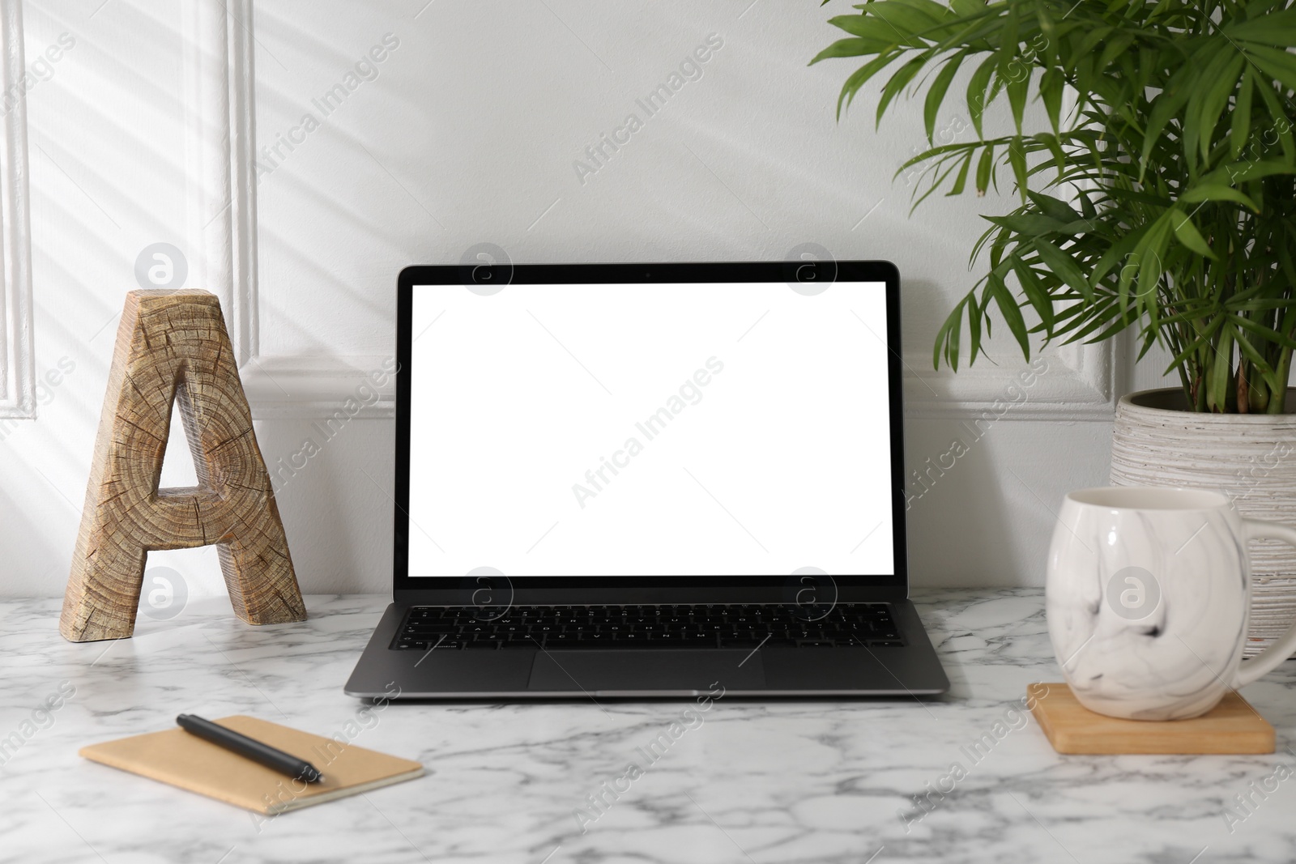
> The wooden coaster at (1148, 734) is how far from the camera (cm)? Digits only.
71.2
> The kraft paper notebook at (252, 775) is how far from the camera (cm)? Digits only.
68.6
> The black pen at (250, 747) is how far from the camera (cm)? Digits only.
69.9
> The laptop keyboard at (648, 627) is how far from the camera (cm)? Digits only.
86.2
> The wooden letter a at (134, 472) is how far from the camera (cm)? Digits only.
88.6
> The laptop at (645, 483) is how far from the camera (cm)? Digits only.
92.8
